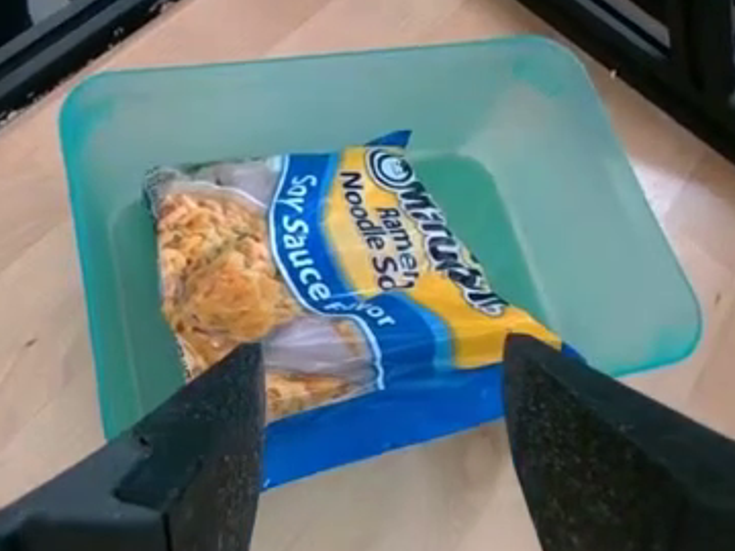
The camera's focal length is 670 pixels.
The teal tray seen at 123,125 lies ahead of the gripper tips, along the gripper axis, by 17 centimeters.
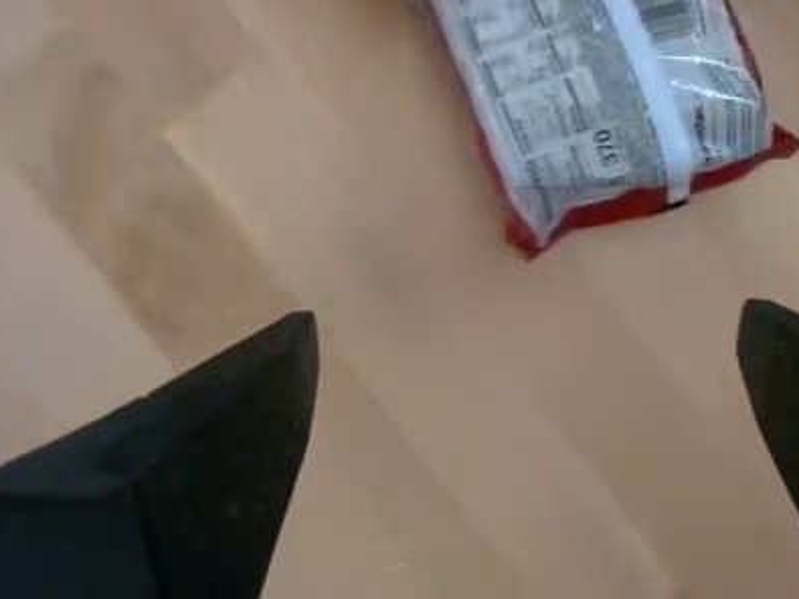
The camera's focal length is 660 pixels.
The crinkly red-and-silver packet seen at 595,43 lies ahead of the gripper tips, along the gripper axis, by 14 centimeters.
